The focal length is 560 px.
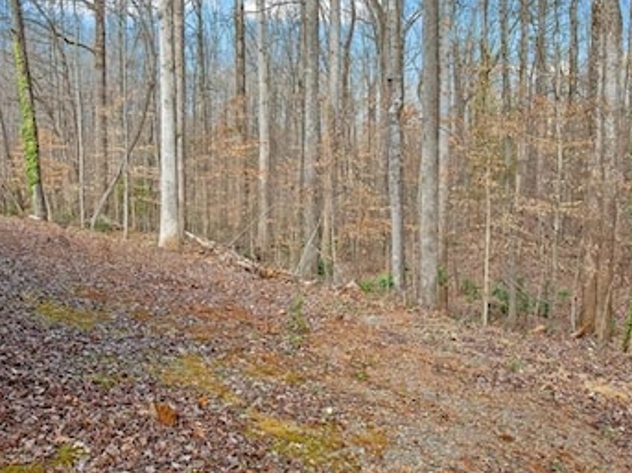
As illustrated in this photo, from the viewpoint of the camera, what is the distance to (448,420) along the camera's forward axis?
472 cm

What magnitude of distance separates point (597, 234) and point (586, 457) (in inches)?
240

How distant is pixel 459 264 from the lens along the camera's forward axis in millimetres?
14638

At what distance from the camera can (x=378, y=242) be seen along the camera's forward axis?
653 inches

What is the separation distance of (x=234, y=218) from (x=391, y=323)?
12.8 meters

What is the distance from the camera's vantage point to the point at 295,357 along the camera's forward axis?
571 centimetres

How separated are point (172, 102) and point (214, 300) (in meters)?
4.10

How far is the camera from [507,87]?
14170 mm

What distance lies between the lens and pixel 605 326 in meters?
9.16

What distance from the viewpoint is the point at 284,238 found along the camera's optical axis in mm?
18113

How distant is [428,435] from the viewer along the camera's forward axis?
4391mm

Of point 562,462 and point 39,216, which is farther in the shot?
point 39,216

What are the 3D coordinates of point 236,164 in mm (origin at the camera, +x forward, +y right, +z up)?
(16835, -2383, 2208)

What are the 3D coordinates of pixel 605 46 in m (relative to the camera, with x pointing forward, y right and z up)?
(8.57, 4.54, 2.99)

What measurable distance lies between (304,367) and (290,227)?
12.0 m

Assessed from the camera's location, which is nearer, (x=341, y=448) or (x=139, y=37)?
(x=341, y=448)

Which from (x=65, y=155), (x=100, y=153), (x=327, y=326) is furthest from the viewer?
(x=65, y=155)

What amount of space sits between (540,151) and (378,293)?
515cm

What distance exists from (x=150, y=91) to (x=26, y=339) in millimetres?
11808

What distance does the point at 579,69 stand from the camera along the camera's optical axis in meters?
14.7

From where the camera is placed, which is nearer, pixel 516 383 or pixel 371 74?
pixel 516 383

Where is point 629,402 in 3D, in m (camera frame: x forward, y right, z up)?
(5.62, 3.02, -1.57)

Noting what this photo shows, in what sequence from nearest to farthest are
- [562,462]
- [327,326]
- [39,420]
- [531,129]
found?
[39,420] < [562,462] < [327,326] < [531,129]
